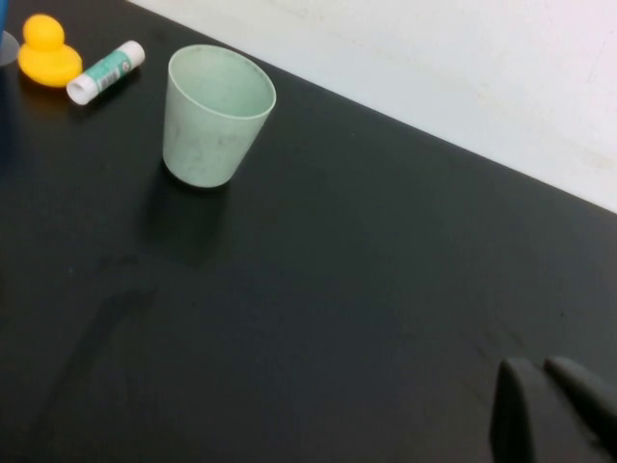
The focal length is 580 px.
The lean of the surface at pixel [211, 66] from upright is 24°.
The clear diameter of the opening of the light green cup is 7.6 cm.
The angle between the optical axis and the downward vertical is 46°.
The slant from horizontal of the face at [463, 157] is 0°.
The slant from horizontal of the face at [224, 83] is 69°.
